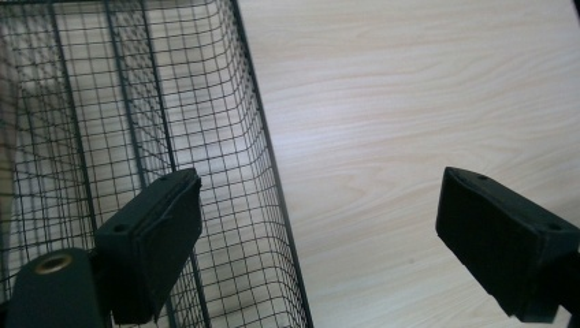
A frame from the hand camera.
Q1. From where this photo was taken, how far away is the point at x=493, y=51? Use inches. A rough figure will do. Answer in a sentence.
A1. The point at x=493, y=51 sits 16 in from the camera.

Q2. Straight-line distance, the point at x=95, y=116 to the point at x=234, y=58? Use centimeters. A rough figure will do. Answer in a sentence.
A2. The Euclidean distance from the point at x=95, y=116 to the point at x=234, y=58 measures 15 cm.

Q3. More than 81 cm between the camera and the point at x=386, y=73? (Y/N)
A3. N

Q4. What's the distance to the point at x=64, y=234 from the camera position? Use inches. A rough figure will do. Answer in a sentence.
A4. The distance from the camera to the point at x=64, y=234 is 10 in.

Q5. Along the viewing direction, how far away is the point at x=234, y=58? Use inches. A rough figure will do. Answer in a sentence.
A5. Relative to the camera, the point at x=234, y=58 sits at a depth of 12 in.

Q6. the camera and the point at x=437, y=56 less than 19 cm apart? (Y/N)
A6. N

